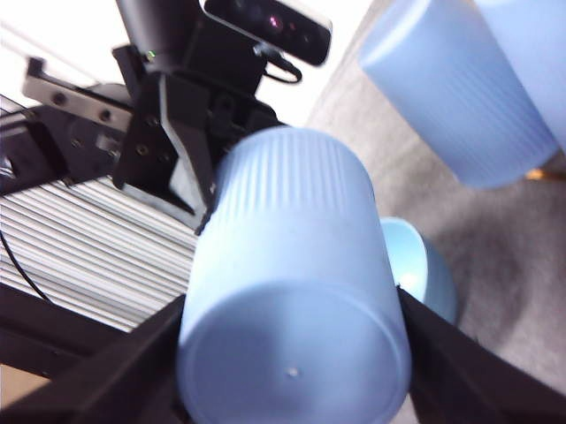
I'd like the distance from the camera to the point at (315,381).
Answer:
Its depth is about 9.1 centimetres.
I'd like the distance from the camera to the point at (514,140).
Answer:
Its depth is about 21.7 centimetres.
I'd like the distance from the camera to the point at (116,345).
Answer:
Its depth is about 9.0 centimetres.
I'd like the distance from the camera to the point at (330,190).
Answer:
Its depth is about 11.7 centimetres.
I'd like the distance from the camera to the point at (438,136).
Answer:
Its depth is about 23.0 centimetres.
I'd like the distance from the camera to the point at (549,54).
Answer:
Its depth is about 14.3 centimetres.
